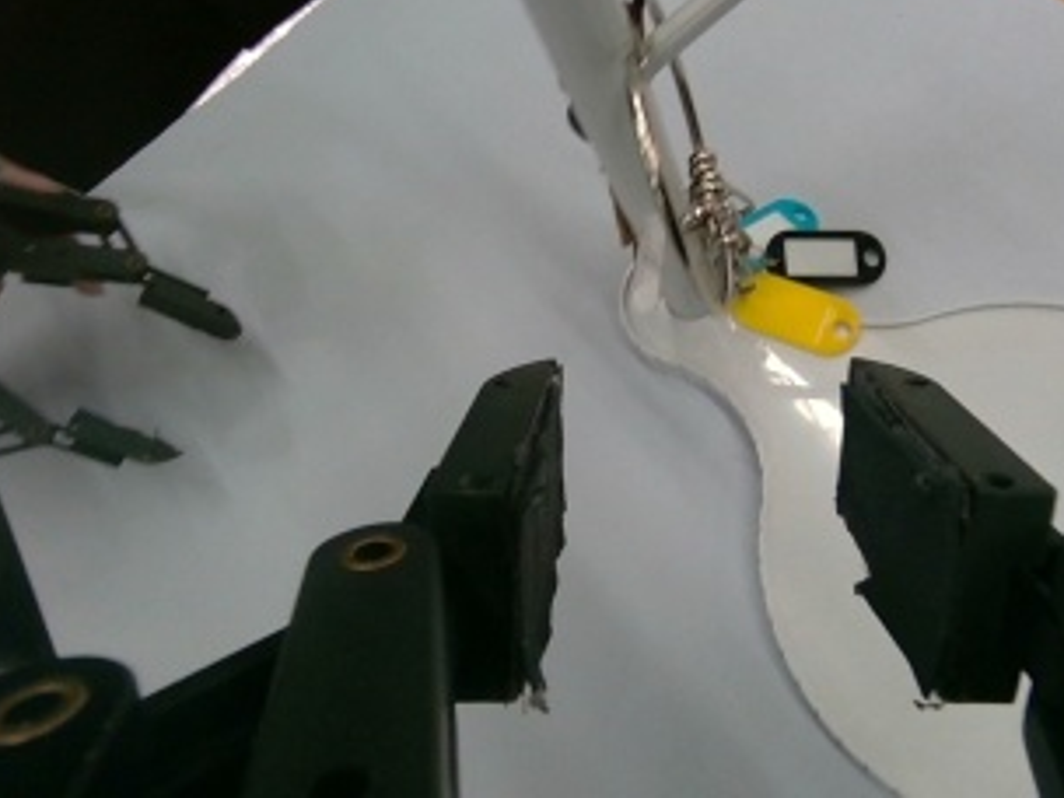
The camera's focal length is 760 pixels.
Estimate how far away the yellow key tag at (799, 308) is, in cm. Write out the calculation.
Real size ≈ 2.3 cm
Opposite edges: (787, 345), (807, 285)
Size in the image = √((807 - 787)² + (345 - 285)²) = 63 px
Depth = focal length · real size / size in the image = 760 · 2.3 / 63 = 27.7 cm
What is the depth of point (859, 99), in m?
0.318
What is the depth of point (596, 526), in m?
0.285
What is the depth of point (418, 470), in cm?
31.1
